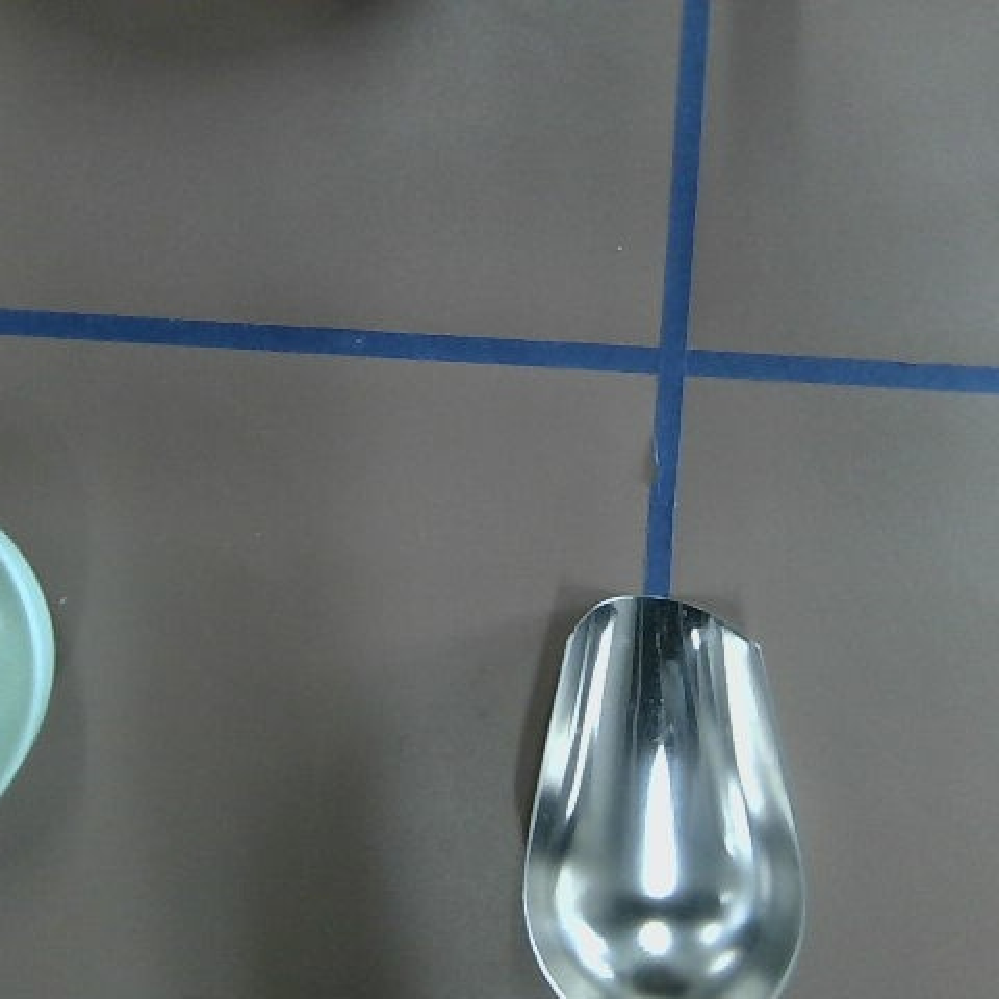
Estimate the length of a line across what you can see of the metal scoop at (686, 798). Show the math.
Physical size ≈ 9.1 cm
Opposite edges: (533, 798), (787, 798)
Size in pixels = 787 - 533 = 254 px
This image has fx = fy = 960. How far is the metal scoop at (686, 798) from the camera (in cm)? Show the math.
Distance = focal length * physical size / size in pixels = 960 * 9.1 / 254 = 34.4 cm
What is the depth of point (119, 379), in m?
0.363
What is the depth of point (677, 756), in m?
0.341
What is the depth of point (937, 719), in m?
0.361
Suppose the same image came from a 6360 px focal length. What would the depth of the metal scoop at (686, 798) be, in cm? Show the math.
Distance = focal length * physical size / size in pixels = 6360 * 9.1 / 254 = 227.9 cm
